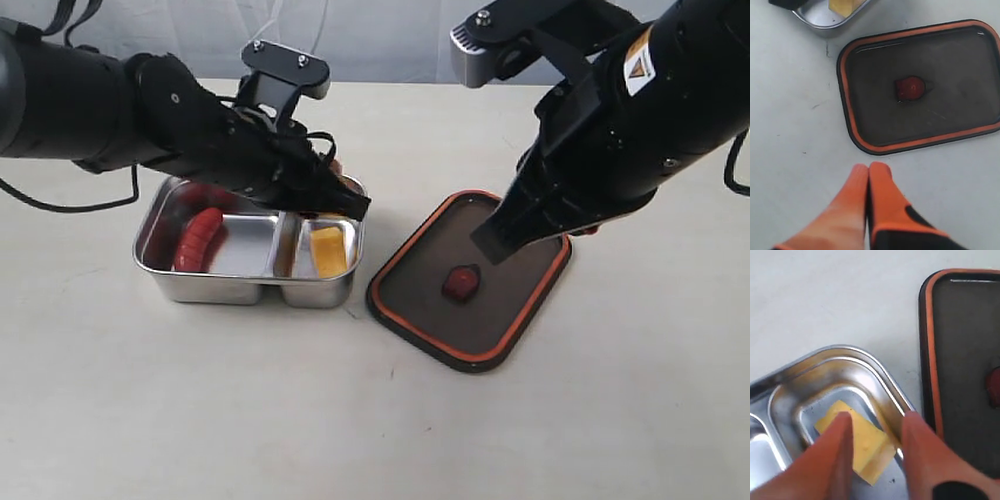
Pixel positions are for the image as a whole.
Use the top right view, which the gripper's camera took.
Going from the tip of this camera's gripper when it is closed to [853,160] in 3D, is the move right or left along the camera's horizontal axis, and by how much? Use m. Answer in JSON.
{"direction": "left", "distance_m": 0.025}

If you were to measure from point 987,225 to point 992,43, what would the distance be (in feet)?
0.79

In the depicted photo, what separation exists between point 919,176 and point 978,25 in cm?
21.7

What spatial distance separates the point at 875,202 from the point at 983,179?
29.9 cm

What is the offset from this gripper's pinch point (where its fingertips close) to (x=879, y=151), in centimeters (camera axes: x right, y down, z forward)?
(0.9, 0.6, 20.2)

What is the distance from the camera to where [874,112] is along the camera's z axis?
335mm

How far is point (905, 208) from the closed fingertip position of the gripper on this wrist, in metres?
0.04

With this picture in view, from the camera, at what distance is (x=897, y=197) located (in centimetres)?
8.7

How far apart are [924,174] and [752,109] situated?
234 millimetres

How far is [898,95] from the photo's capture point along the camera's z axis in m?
0.34

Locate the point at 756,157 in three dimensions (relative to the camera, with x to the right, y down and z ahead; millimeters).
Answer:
(-147, 41, 321)

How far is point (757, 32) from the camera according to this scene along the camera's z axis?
326 mm

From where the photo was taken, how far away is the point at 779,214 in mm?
320

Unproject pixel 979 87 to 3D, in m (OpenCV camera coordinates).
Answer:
(0.141, -0.050, 0.348)

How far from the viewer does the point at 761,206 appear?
1.046 feet

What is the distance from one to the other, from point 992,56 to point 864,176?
32.0cm

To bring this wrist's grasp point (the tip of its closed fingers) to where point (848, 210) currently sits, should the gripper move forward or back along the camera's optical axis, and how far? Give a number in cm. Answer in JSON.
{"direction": "back", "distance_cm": 4.2}

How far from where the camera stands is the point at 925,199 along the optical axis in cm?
33.7

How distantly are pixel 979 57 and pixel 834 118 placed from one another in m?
0.21

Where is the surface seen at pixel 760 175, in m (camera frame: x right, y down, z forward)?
(-0.142, 0.062, 0.320)

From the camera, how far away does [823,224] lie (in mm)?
70

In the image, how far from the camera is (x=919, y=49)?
1.125 feet
